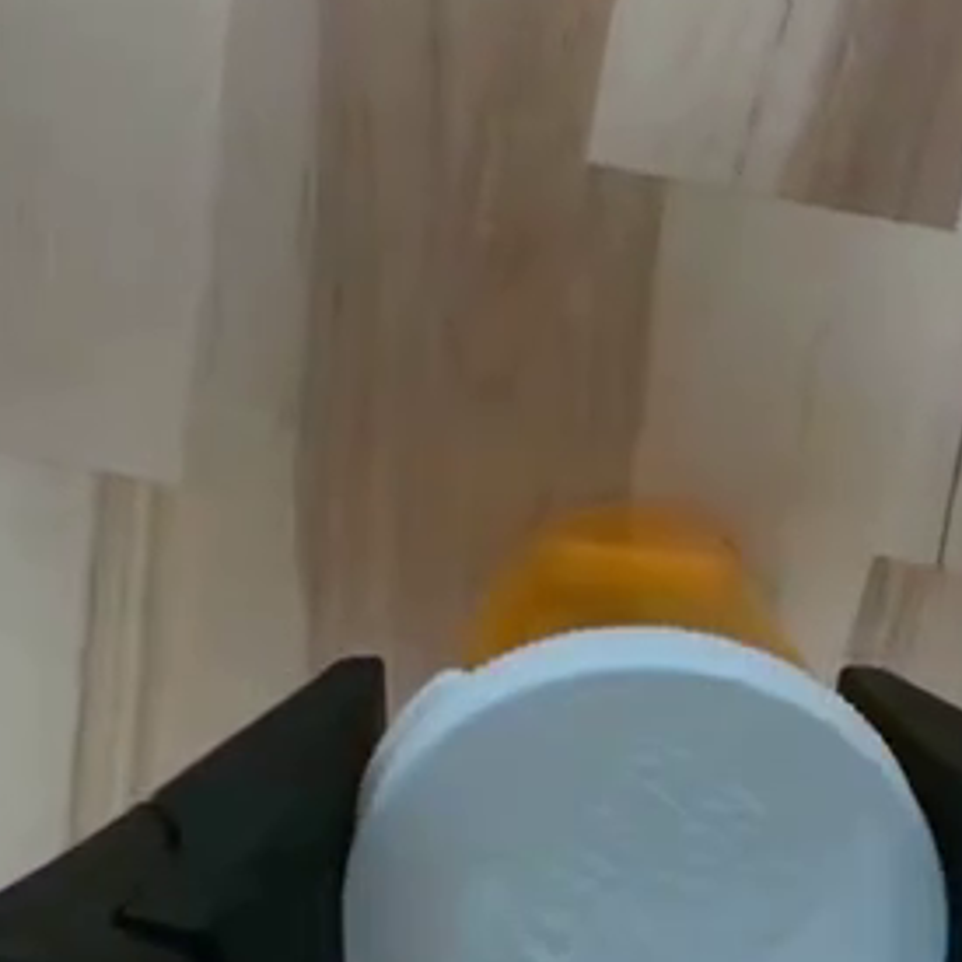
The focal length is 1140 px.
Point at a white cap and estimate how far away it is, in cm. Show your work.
Location: (645, 876)
Opposite edges: (348, 888), (942, 888)
Apparent size = 942 - 348 = 594 px
Actual size ≈ 4.2 cm
Distance = focal length * actual size / apparent size = 1140 * 4.2 / 594 = 8.1 cm
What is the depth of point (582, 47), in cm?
12.9
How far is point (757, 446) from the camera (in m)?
0.138
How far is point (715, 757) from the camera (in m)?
0.080
